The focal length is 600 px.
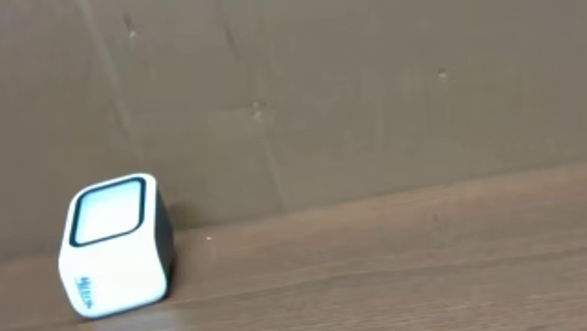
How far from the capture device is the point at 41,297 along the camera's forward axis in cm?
62.3

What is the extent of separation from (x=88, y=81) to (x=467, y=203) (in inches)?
16.15

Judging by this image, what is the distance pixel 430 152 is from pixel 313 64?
0.15 meters

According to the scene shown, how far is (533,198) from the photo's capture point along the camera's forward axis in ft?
1.74

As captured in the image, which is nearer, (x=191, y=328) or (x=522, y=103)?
(x=191, y=328)

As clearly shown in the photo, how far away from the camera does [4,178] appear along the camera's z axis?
71.6cm

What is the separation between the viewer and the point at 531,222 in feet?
1.62

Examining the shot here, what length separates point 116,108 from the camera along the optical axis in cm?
65.3

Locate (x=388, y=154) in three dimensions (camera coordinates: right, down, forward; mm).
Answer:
(99, -11, 613)

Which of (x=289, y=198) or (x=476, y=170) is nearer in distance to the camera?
(x=476, y=170)

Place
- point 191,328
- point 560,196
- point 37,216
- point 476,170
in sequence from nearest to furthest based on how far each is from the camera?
point 191,328 → point 560,196 → point 476,170 → point 37,216

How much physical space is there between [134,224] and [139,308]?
7.7 cm

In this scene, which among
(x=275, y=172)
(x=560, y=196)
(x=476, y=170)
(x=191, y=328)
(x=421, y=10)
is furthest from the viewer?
(x=275, y=172)

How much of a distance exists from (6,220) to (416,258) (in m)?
0.52

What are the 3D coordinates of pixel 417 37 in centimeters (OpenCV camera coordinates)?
(11.8, -12.0, 56.7)

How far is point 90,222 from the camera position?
0.56m

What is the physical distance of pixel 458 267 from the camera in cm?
46.0

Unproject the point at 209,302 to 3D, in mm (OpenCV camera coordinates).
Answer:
(-73, 120, 515)

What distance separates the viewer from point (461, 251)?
0.48m

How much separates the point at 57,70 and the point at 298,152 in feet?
0.88

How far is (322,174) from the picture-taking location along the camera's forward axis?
2.088 ft

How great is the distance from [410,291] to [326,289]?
73mm

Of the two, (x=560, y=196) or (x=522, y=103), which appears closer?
(x=560, y=196)
